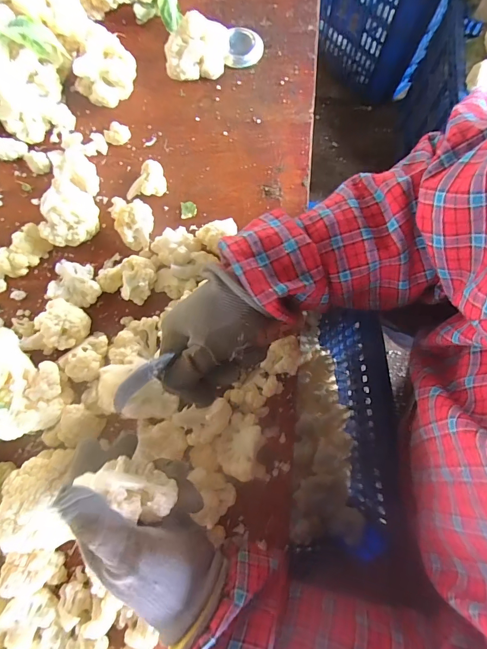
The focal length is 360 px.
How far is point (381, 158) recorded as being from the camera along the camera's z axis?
89.5cm

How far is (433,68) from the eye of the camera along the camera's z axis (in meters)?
0.798

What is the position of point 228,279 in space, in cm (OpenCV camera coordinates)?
(-1.1, -3.3, 27.1)

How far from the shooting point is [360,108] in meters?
0.974

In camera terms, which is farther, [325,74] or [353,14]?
[325,74]

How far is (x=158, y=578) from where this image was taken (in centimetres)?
21.9

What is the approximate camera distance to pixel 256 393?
0.373m

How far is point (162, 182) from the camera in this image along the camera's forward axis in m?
0.442

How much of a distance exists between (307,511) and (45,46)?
0.702 meters

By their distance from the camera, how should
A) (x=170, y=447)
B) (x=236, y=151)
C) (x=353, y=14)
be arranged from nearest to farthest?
(x=170, y=447) → (x=236, y=151) → (x=353, y=14)

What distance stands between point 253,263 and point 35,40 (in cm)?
37.1

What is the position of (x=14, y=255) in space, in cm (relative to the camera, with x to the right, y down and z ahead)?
(-25.3, -7.7, 40.4)

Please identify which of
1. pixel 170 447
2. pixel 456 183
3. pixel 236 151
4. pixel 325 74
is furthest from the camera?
pixel 325 74

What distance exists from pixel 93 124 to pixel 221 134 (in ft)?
0.544

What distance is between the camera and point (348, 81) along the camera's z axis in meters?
0.992

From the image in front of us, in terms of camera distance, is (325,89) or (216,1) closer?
(216,1)

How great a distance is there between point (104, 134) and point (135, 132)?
0.125ft

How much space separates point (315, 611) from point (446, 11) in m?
1.060

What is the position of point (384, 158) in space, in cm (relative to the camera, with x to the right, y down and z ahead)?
(34.7, -40.8, 89.2)

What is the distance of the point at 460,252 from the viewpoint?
23.6 cm

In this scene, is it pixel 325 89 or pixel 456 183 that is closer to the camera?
pixel 456 183

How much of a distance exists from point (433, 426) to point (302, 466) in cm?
36.4

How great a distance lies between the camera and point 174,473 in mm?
285
